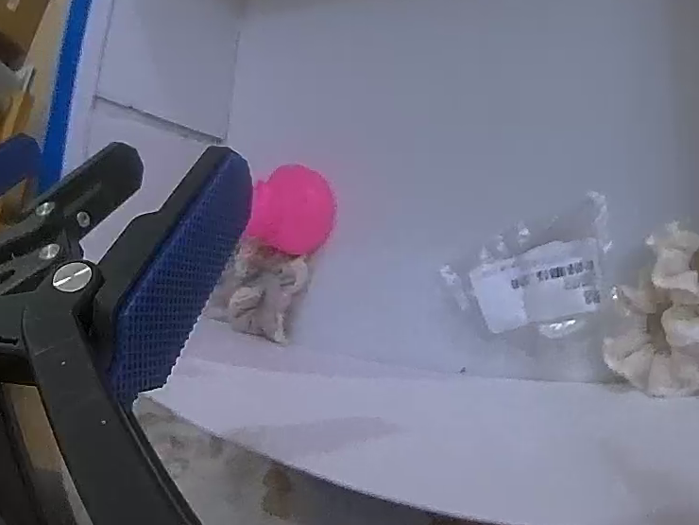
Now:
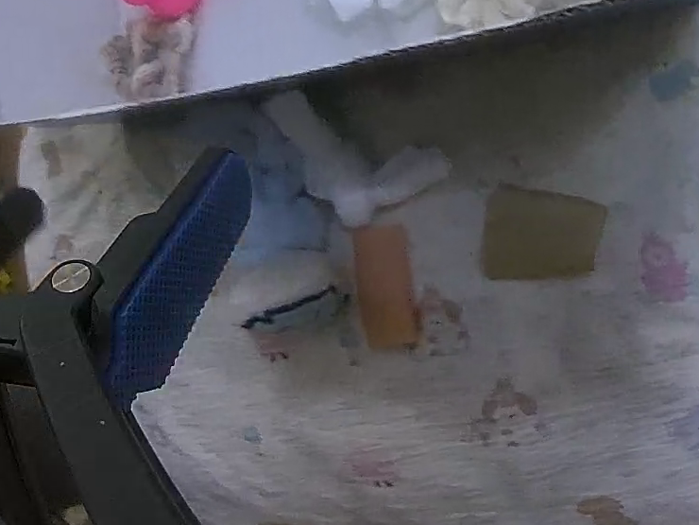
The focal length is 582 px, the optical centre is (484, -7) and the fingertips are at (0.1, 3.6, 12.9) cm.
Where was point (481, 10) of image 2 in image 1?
[648, 366]
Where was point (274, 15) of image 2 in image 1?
[405, 292]
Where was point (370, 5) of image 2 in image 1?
[525, 324]
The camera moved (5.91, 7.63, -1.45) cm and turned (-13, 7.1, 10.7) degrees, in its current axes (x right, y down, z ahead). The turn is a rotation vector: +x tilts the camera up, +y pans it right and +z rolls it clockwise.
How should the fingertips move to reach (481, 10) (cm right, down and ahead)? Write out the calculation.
Match in image 1: (648, 366)
Lens distortion: too large to triangulate
Depth by eye ≈ 22.4 cm
Right of the camera = (x − centre x) × depth ÷ focal length = (481 − 484) × 22.4 ÷ 582 = -0.1 cm
Down from the camera = (y − centre y) × depth ÷ focal length = (10 − (-7)) × 22.4 ÷ 582 = 0.7 cm
Offset = (right, down, depth) − fingertips = (-0.1, 0.7, 22.4) − (0.1, 3.6, 12.9) = (-0.2, -2.9, 9.5) cm
If I closed now, would that point be between the fingertips? no
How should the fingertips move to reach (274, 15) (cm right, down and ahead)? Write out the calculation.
Match in image 1: (405, 292)
Lens distortion: too large to triangulate
Depth by eye ≈ 27.5 cm
Right of the camera ≈ -10.4 cm
Down from the camera ≈ 1.1 cm
Offset = (right, down, depth) − fingertips = (-10.4, 1.1, 27.5) − (0.1, 3.6, 12.9) = (-10.5, -2.5, 14.6) cm
If I closed now, would that point be between the fingertips? no
